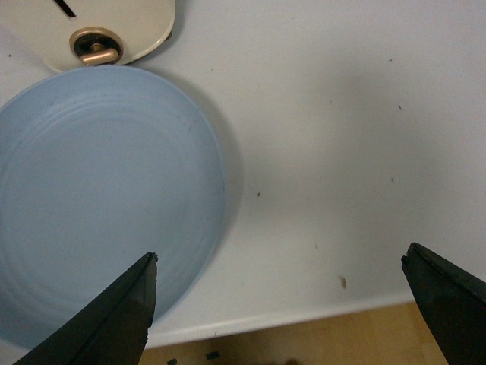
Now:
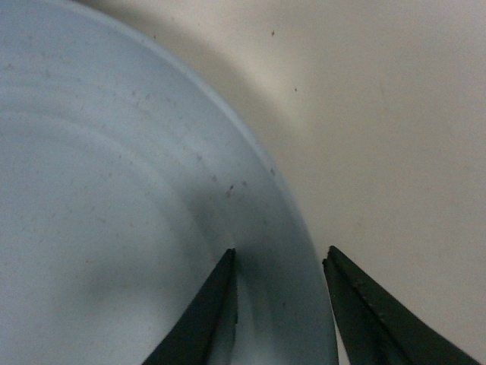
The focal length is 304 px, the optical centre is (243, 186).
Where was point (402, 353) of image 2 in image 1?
on the gripper
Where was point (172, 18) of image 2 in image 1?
[177, 74]
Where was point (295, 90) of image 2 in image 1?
[228, 96]
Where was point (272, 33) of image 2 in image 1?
[218, 75]
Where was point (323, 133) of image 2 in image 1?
[241, 111]
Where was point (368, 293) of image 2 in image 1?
on the gripper
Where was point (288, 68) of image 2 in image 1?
[225, 88]
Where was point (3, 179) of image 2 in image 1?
[113, 139]
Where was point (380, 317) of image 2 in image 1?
on the gripper
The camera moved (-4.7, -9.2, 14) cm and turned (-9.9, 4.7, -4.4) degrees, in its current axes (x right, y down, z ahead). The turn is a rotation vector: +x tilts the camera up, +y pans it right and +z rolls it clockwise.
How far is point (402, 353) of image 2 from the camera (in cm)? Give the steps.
Match in image 1: it moves with the camera, so can't triangulate
Depth ≈ 6.1 cm
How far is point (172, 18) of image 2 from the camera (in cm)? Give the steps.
Match in image 1: (177, 74)
Lens distortion: small
Corrected for the turn = (177, 74) rotated by (9.9, -4.7, 4.4) degrees = (155, 0)
Parallax in y = 0 - 18 = -18 px
Pixels from centre = 0 - 186 = -186 px
Depth = (focal length · move down - pixels from centre · move ahead) / parallax = (304 · (-9.2) - (-186) · 14) / (-18) = (-2796.8 - (-2604)) / (-18) = -192.8 / (-18) = 10.7 cm
